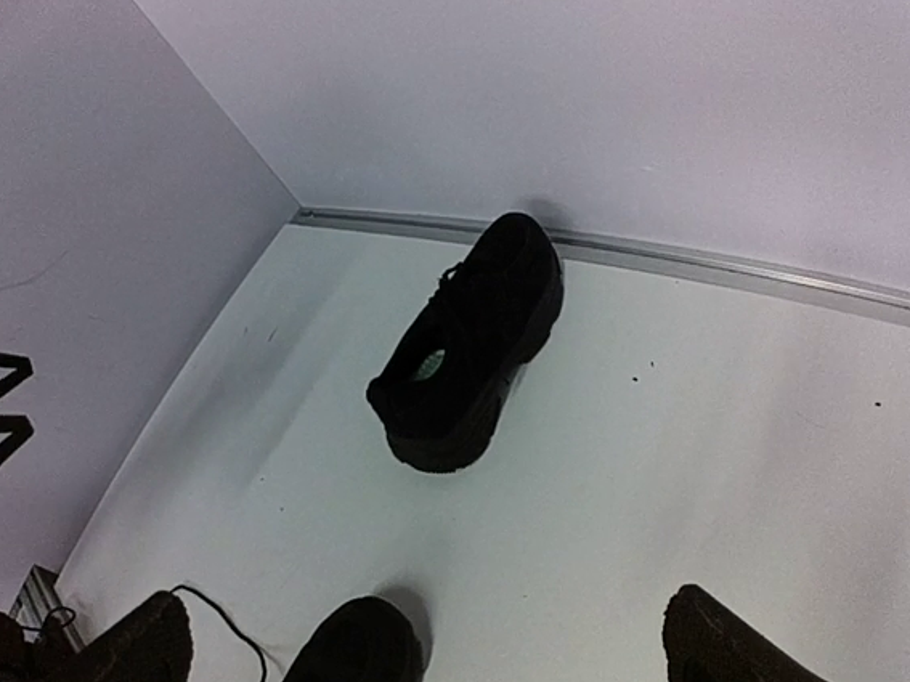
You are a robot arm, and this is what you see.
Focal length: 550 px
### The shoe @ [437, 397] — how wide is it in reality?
9.9 centimetres

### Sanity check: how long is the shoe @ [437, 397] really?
26.0 centimetres

